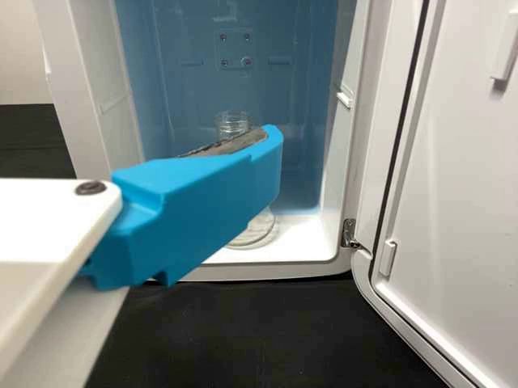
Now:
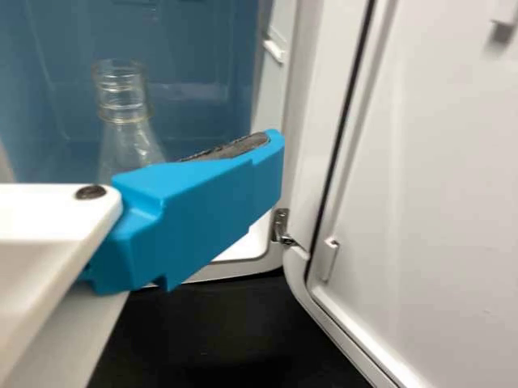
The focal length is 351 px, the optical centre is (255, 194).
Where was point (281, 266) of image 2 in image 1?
[350, 267]
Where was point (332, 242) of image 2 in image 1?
[391, 242]
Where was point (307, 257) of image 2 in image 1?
[371, 257]
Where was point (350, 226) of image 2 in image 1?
[405, 229]
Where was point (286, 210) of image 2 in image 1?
[353, 220]
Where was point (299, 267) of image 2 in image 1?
[365, 267]
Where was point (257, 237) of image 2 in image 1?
[328, 243]
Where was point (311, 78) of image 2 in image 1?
[371, 118]
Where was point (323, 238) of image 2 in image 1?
[383, 240]
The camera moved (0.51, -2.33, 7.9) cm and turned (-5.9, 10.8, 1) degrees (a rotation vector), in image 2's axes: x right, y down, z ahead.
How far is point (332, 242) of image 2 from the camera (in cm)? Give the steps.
Match in image 1: (391, 242)
Lens distortion: small
Corrected for the turn = (391, 242) rotated by (5.9, -10.8, -1) degrees = (319, 202)
Parallax in y = 202 − 242 = -40 px
Pixels from centre = 202 − 194 = 8 px
Depth = (focal length × move down − pixels from centre × move ahead) ÷ parallax = (351 × (-2.33) − 8 × 7.9) ÷ (-40) = (-817.83 − 63.2) ÷ (-40) = -881.03 ÷ (-40) = 22.0 cm
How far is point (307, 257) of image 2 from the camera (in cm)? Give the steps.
Match in image 1: (371, 257)
Lens distortion: small
Corrected for the turn = (371, 257) rotated by (5.9, -10.8, -1) degrees = (301, 217)
Parallax in y = 217 − 257 = -40 px
Pixels from centre = 217 − 194 = 23 px
Depth = (focal length × move down − pixels from centre × move ahead) ÷ parallax = (351 × (-2.33) − 23 × 7.9) ÷ (-40) = (-817.83 − 181.7) ÷ (-40) = -999.53 ÷ (-40) = 25.0 cm
